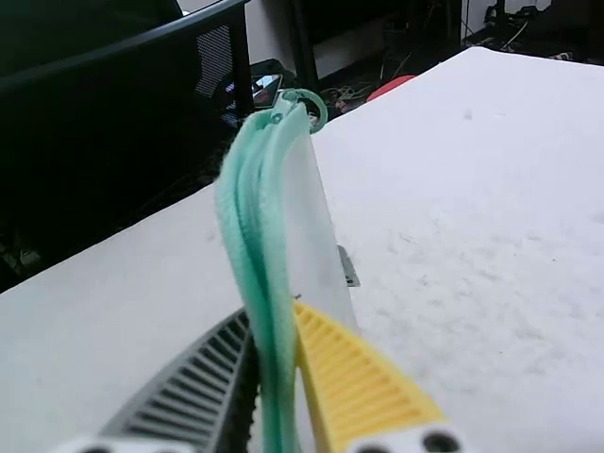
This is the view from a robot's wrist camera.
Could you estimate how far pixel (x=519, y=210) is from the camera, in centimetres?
41.7 centimetres
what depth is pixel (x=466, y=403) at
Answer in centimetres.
28.5 centimetres
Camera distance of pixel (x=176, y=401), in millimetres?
89 millimetres
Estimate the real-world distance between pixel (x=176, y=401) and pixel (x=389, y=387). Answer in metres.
0.045 metres
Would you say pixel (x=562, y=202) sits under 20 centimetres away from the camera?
Nope
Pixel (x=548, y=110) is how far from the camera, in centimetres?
54.7 centimetres
